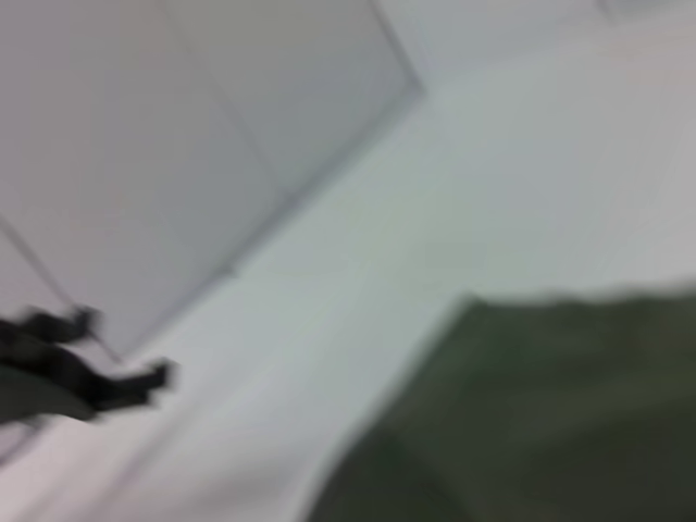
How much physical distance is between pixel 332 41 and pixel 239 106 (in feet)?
0.764

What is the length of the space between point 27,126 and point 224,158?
279 mm

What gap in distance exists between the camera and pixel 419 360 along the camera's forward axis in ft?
1.772

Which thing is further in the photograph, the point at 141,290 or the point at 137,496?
the point at 141,290

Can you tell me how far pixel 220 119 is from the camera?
1027mm

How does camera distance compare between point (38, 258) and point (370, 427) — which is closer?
point (370, 427)

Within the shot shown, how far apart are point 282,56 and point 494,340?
0.776 metres

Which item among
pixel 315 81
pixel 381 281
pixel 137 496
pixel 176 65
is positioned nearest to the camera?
pixel 137 496

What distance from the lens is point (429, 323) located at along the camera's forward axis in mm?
585

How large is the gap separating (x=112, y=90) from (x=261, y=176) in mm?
257

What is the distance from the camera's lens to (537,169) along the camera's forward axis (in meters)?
0.767

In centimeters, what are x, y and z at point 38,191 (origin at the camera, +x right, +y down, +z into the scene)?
(-40.5, -9.1, 85.3)

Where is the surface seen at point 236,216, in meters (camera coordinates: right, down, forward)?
(-0.185, -0.073, 1.036)

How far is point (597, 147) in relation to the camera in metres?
0.725

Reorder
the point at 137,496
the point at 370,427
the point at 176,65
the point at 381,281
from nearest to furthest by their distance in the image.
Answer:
the point at 370,427 < the point at 137,496 < the point at 381,281 < the point at 176,65

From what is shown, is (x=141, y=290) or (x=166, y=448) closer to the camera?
(x=166, y=448)

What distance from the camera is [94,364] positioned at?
88.1 centimetres

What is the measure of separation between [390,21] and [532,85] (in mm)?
324

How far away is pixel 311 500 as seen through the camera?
1.493 ft

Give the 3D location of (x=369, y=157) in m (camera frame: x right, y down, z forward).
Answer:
(0.028, -0.197, 1.221)

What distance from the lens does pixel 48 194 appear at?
0.860 m

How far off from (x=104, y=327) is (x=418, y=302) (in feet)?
1.565

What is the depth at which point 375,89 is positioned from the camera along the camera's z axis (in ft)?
4.027
